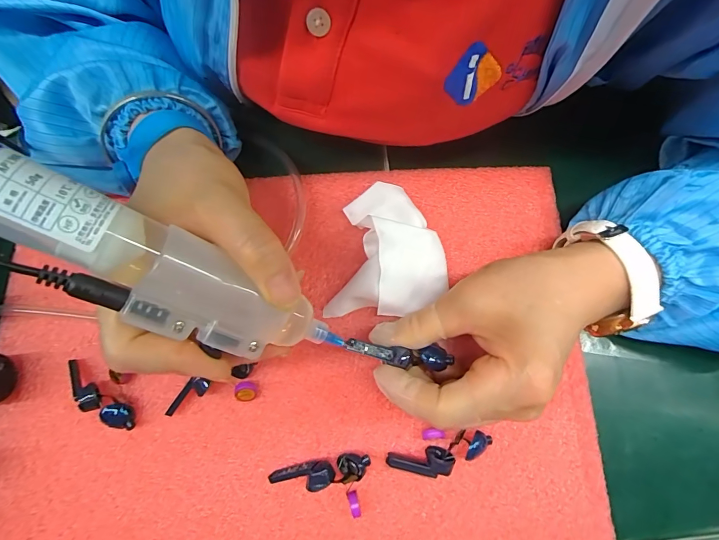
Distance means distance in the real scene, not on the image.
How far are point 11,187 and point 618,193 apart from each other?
272 mm

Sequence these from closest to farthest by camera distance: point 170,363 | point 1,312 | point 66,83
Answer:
point 170,363 → point 66,83 → point 1,312

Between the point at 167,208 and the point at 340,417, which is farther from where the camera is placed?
the point at 340,417

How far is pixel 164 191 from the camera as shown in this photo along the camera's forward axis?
16.3 cm

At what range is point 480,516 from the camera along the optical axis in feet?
0.674

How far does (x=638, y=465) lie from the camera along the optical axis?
0.720 ft

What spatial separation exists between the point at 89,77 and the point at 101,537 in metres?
0.240

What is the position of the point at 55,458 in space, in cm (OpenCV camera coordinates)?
(-16.8, 10.4, 21.3)

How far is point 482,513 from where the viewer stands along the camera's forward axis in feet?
0.675

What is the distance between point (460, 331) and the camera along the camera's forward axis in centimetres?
18.4

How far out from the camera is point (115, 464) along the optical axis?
0.697ft

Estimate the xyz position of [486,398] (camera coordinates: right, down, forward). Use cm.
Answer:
(5.2, 5.3, 15.9)

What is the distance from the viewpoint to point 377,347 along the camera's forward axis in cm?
19.9

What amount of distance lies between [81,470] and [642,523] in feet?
1.016

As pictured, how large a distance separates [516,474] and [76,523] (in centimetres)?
23.7

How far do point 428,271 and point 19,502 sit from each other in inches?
10.06

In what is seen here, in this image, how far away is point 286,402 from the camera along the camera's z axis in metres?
0.221

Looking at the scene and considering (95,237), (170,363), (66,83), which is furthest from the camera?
(66,83)

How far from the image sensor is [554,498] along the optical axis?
20.8cm

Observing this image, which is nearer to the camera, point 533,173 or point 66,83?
point 66,83

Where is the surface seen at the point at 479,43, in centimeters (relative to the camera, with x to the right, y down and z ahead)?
(5.2, -9.7, 16.6)

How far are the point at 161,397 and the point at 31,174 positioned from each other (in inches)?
5.79
